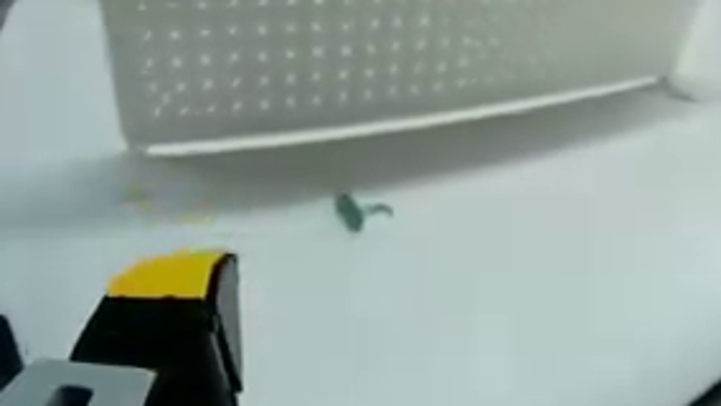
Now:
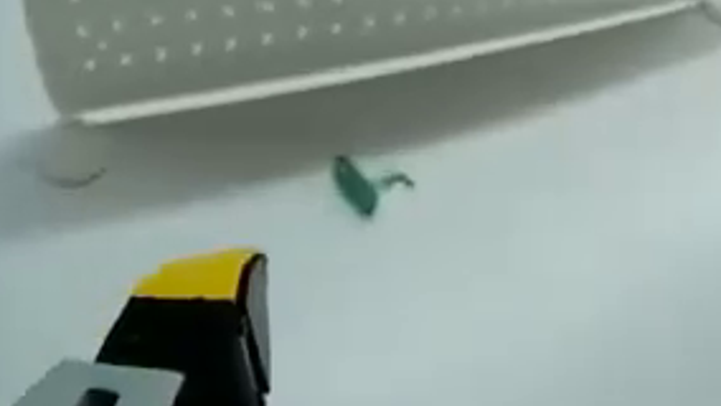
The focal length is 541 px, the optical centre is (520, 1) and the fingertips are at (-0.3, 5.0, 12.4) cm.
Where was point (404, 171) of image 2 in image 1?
[387, 202]
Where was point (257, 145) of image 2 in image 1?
[279, 180]
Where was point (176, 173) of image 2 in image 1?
[214, 196]
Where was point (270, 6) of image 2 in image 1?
[293, 79]
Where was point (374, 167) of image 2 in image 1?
[366, 198]
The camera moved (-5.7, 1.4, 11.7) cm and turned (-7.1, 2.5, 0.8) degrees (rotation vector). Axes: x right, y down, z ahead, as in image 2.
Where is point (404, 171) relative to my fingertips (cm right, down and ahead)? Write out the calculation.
Same point in image 1: (387, 202)
Lens distortion: too large to triangulate
Estimated depth ~ 33.2 cm
Right of the camera ~ -7.4 cm
Down from the camera ~ 11.0 cm
From the fingertips = (right, down, depth) - fingertips = (-7.4, 11.0, 33.2) - (-0.3, 5.0, 12.4) = (-7.1, 6.0, 20.8) cm
Between the fingers? no
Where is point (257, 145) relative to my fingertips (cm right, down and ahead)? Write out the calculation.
Same point in image 1: (279, 180)
Lens distortion: too large to triangulate
Estimated depth ~ 31.4 cm
Right of the camera ~ -17.1 cm
Down from the camera ~ 9.4 cm
From the fingertips = (right, down, depth) - fingertips = (-17.1, 9.4, 31.4) - (-0.3, 5.0, 12.4) = (-16.8, 4.4, 19.0) cm
Between the fingers? no
